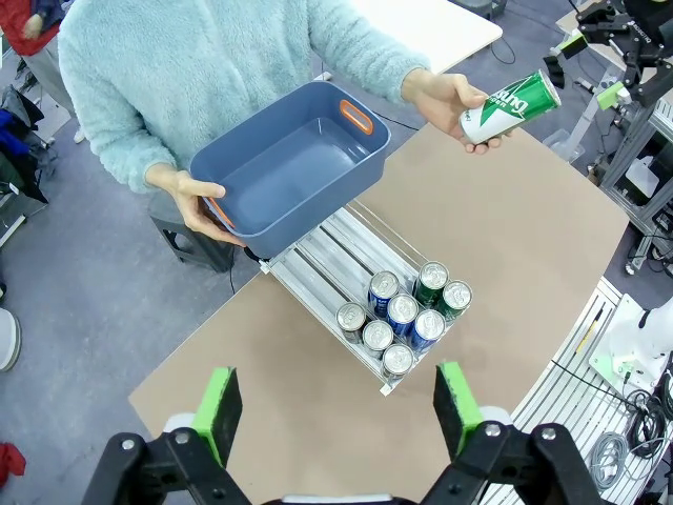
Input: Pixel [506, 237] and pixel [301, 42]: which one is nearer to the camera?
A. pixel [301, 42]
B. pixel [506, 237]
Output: A. pixel [301, 42]
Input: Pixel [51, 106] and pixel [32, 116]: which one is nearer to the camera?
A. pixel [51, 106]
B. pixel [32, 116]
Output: B. pixel [32, 116]
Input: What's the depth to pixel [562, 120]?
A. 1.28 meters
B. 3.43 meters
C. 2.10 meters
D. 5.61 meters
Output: C. 2.10 meters
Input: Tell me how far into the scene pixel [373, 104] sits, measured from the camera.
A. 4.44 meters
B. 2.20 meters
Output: B. 2.20 meters
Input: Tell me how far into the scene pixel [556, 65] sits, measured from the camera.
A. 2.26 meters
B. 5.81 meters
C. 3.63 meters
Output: A. 2.26 meters
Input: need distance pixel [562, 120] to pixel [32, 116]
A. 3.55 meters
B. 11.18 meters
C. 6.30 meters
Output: A. 3.55 meters
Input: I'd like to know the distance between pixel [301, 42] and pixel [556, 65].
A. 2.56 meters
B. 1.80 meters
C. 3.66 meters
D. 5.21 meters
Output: A. 2.56 meters
